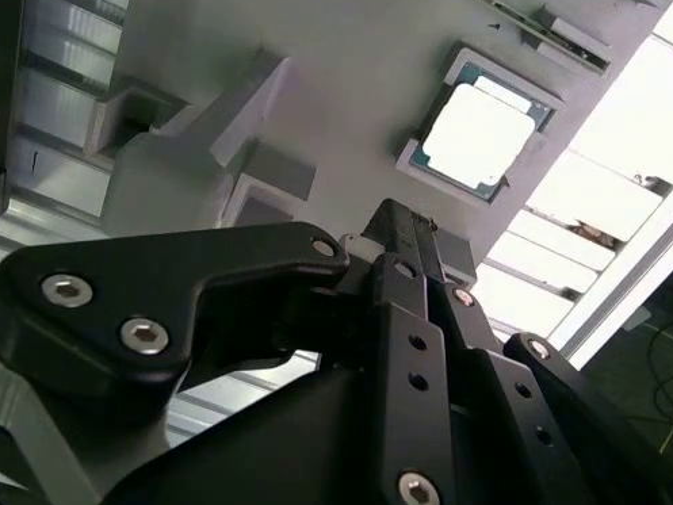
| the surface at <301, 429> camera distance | 8 cm |
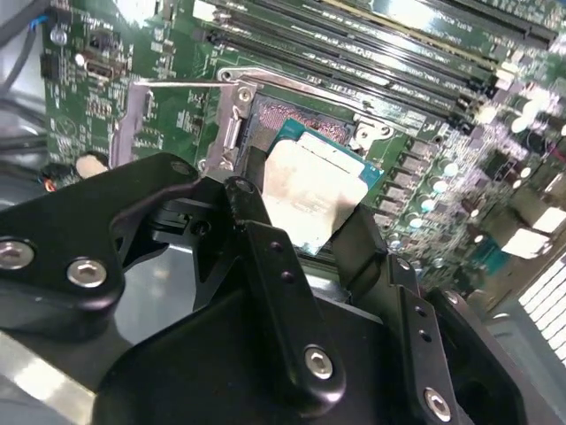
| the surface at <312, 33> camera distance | 17 cm |
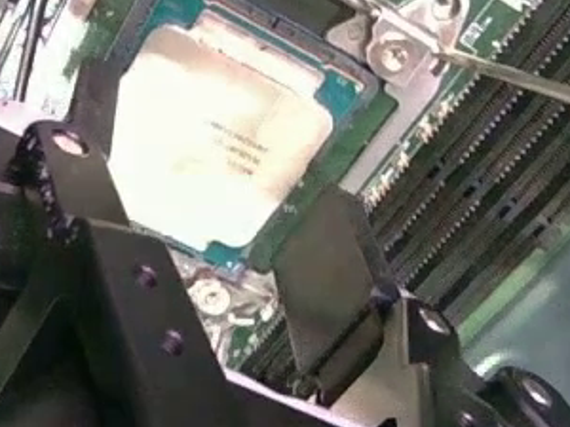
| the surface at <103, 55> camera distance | 15 cm |
